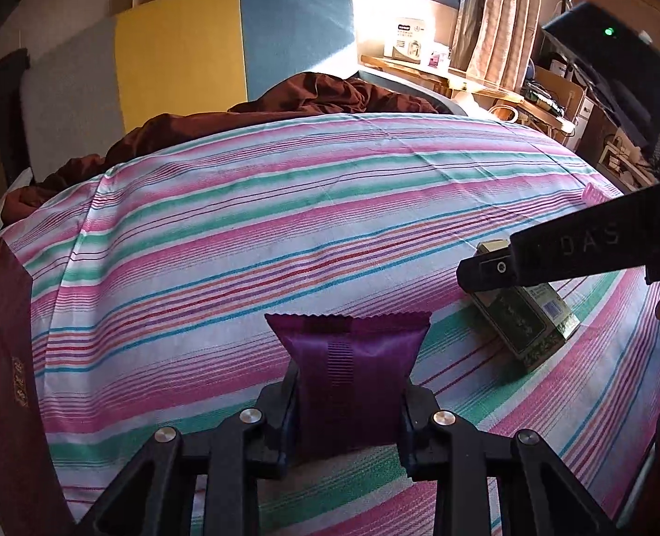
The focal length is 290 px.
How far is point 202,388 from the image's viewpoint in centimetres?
11.2

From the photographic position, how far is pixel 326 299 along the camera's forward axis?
0.497 feet

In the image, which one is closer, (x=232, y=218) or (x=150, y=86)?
(x=232, y=218)

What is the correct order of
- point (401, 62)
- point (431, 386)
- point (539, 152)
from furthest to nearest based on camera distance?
point (401, 62) > point (539, 152) > point (431, 386)

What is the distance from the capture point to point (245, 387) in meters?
0.11

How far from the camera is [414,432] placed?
0.224 ft

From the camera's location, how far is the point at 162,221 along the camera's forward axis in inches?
7.58

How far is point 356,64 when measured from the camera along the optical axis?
0.78m

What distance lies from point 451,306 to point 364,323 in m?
0.09

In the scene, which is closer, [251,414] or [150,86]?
[251,414]

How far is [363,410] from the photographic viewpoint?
0.08 m

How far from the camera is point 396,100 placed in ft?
1.79

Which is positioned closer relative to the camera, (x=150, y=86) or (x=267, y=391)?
(x=267, y=391)

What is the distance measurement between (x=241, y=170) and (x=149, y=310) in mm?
156

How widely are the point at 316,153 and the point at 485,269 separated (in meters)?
0.21

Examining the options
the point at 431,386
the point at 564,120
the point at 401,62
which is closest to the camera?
the point at 431,386

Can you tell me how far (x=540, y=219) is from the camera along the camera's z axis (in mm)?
228

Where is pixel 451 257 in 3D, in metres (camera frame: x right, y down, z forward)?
(0.081, -0.008, 0.181)

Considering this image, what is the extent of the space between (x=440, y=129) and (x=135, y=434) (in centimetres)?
47.0

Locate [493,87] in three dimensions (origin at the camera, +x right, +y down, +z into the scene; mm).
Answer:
(632, -738, 838)

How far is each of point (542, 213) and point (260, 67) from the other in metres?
0.81

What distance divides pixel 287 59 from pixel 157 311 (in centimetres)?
85.6

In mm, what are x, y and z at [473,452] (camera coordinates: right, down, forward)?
(36, 47, 55)
